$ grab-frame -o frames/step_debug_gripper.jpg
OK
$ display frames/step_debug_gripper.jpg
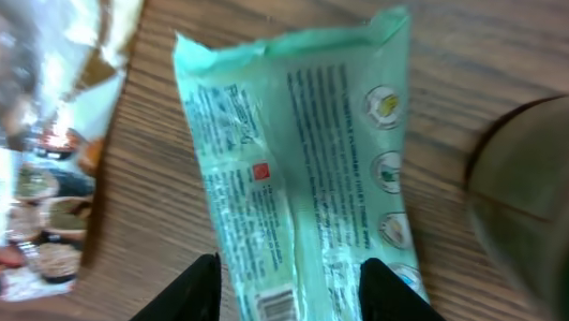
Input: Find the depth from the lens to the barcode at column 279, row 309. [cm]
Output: About 12.4 centimeters.
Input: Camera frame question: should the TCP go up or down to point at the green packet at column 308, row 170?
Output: Head up to aim at the green packet at column 308, row 170.
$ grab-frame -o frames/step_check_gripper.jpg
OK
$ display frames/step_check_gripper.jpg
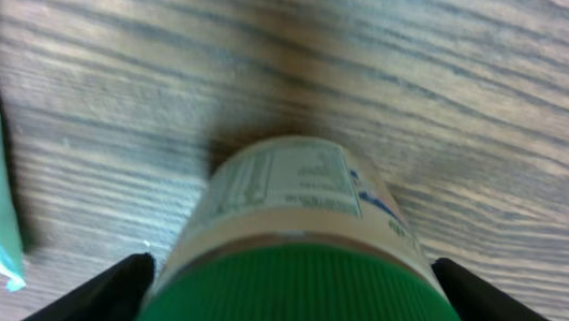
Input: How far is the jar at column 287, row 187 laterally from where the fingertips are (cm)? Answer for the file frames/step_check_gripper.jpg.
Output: Just about 0.1 centimeters left.
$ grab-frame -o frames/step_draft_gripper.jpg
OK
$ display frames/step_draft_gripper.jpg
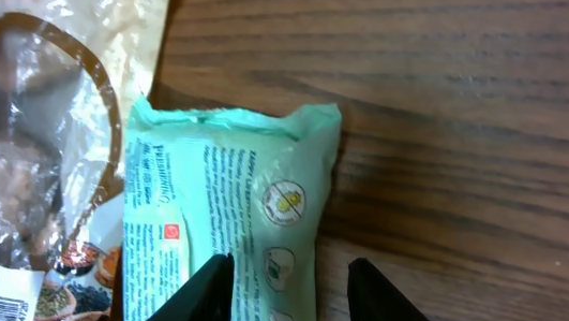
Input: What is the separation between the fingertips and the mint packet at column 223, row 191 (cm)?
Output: About 3.2 centimeters.
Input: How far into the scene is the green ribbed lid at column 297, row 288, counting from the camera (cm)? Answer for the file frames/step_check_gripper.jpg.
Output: Somewhere near 5.2 centimeters.
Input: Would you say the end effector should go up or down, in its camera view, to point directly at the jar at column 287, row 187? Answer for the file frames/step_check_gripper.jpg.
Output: I'd say up.
